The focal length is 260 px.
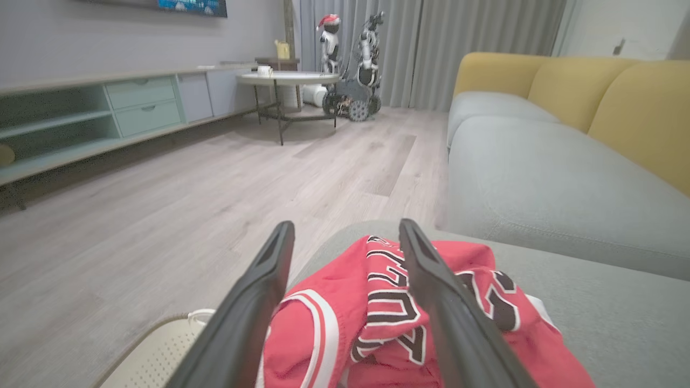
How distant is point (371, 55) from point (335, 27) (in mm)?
926

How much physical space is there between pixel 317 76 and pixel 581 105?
5.590 feet

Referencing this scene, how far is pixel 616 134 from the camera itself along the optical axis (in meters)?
1.018

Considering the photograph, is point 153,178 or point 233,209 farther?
point 153,178

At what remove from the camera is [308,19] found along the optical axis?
11.060ft

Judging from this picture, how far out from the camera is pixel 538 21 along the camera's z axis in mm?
2646

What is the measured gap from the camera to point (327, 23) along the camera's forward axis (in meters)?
3.037

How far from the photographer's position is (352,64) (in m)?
2.804

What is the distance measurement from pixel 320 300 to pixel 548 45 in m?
3.774

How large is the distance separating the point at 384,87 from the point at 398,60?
1.166 feet

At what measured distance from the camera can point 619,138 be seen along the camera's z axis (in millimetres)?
1001

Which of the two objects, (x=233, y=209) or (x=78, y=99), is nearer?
(x=233, y=209)

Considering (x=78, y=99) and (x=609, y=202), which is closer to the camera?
(x=609, y=202)

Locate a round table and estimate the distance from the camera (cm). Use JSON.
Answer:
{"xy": [288, 79], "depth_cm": 176.6}

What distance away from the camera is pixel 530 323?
187 millimetres

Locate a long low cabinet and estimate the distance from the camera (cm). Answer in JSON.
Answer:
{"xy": [135, 102], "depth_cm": 145.6}

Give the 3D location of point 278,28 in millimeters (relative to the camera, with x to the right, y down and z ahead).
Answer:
(-759, -2039, 2987)

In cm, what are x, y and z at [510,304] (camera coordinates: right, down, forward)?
(12.4, 7.4, 19.6)

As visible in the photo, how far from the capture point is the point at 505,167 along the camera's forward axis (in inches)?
28.02
